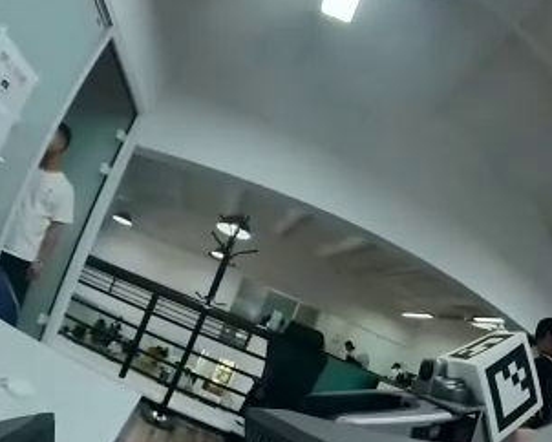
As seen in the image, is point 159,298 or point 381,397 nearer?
point 381,397

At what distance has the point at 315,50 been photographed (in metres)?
2.473

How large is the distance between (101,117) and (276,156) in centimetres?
153.0

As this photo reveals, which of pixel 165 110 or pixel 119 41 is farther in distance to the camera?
pixel 165 110

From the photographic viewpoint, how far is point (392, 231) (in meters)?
2.746

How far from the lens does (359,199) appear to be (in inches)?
106.79

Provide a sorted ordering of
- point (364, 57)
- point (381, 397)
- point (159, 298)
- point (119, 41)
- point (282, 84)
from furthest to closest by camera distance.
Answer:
point (282, 84), point (364, 57), point (159, 298), point (119, 41), point (381, 397)

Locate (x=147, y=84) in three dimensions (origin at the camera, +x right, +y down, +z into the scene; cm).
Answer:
(-97.3, -120.2, 212.3)

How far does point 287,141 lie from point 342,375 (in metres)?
2.070

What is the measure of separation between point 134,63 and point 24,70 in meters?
1.074

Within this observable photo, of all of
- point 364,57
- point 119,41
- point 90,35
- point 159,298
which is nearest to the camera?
point 90,35

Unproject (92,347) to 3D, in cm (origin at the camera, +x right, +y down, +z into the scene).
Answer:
(-158.8, 114.0, 192.2)

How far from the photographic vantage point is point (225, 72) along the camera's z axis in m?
2.653

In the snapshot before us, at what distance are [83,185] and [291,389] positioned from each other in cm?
235.5

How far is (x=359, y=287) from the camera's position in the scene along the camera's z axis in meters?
4.230

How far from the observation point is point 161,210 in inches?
139.48

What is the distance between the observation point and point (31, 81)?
907 millimetres

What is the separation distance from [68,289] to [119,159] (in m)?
1.219

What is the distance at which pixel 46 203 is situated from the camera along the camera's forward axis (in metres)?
1.310

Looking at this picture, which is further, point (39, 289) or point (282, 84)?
point (282, 84)

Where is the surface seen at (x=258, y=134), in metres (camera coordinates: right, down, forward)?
(-0.128, -0.785, 2.602)

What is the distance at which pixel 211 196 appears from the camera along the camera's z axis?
12.058 ft

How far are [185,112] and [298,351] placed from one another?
2300 mm
